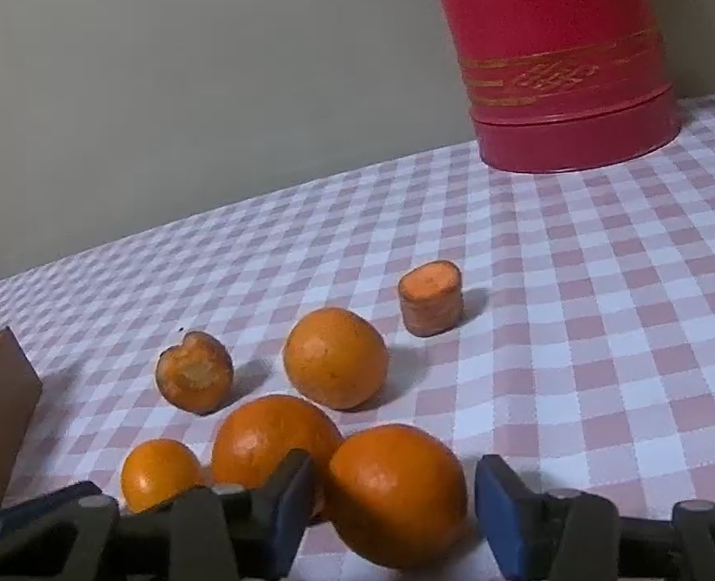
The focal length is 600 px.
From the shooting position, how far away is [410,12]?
1.549 feet

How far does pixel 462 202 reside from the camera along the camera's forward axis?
14.76 inches

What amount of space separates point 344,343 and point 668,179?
0.731 ft

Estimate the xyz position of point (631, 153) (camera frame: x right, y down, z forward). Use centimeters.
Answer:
(17.3, -8.9, 35.3)

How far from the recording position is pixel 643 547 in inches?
3.22

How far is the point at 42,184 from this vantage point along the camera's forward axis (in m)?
0.630

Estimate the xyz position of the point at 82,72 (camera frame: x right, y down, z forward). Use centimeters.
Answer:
(-28.5, -22.6, 55.3)

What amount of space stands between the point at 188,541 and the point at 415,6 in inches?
18.98

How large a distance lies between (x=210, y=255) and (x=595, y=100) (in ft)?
0.952

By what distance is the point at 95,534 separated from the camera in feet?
0.258

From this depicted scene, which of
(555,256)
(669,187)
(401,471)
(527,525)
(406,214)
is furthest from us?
(406,214)

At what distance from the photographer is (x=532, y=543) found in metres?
0.092

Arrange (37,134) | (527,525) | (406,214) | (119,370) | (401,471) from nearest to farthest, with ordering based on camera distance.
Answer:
(527,525), (401,471), (119,370), (406,214), (37,134)

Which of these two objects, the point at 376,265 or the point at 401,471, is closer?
the point at 401,471

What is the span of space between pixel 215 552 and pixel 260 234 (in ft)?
1.259

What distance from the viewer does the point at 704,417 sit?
163 millimetres

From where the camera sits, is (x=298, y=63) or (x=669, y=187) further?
(x=298, y=63)

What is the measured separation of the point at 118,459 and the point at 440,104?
0.390 meters

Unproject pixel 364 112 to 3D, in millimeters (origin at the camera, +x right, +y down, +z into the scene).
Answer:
(5, -158, 523)

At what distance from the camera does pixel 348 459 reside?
138mm

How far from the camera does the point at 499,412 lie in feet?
0.656

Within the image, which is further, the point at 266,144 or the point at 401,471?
the point at 266,144

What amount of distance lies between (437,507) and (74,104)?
0.595m
